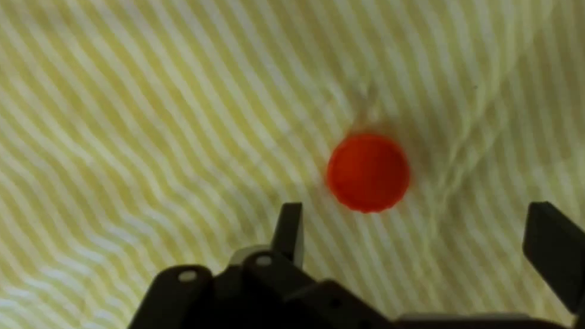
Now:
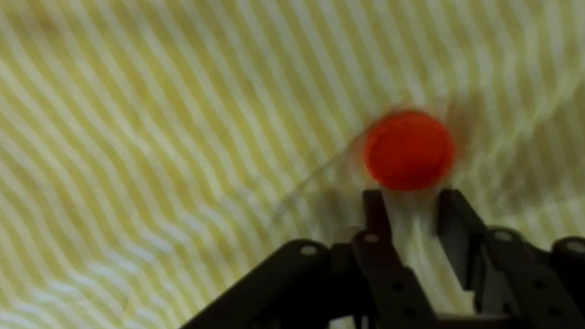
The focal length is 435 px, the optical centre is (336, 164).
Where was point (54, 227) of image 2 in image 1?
[6, 235]
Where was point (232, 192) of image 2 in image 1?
[173, 194]
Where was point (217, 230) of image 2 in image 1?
[163, 230]
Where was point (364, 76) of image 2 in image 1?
[286, 79]
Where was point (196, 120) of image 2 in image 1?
[131, 128]
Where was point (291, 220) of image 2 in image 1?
[234, 218]
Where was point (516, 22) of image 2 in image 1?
[423, 21]
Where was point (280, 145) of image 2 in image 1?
[214, 148]
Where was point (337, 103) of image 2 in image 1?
[263, 105]
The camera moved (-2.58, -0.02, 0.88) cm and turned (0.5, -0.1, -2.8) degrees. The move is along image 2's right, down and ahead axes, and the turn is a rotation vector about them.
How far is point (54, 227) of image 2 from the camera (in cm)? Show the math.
Same point in image 1: (6, 235)
Lens distortion: small
Without the rotation = (6, 235) rotated by (-0.5, 0.1, 2.8) degrees = (4, 223)
Parallax in x = 4 - 54 = -50 px
Pixels from centre = 4 - 336 = -332 px
Depth = (focal length * move right - pixels from centre * move ahead) / parallax = (435 * (-2.58) - (-332) * 0.88) / (-50) = (-1122.3 - (-292.16)) / (-50) = -830.14 / (-50) = 16.6 cm
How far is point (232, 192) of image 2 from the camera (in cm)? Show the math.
Same point in image 1: (173, 194)
Lens distortion: small
Without the rotation = (173, 194) rotated by (-0.5, 0.1, 2.8) degrees = (172, 190)
Parallax in x = 172 - 232 = -60 px
Pixels from centre = 172 - 336 = -164 px
Depth = (focal length * move right - pixels from centre * move ahead) / parallax = (435 * (-2.58) - (-164) * 0.88) / (-60) = (-1122.3 - (-144.32)) / (-60) = -977.98 / (-60) = 16.3 cm
